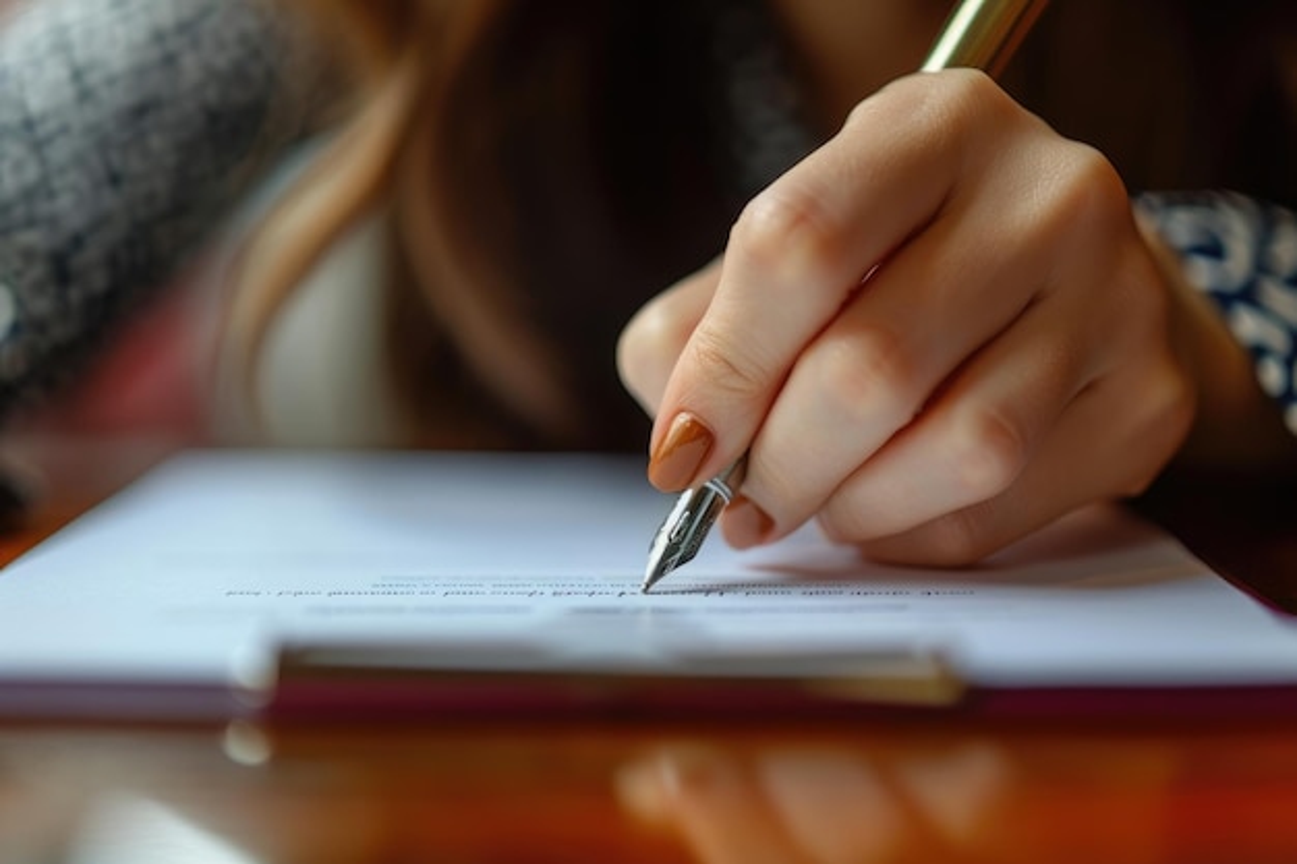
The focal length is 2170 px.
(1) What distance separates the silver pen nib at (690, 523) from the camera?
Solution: 315 mm.
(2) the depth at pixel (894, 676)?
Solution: 268 mm.
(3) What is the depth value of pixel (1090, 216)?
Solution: 320 mm.
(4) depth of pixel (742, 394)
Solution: 307 mm.
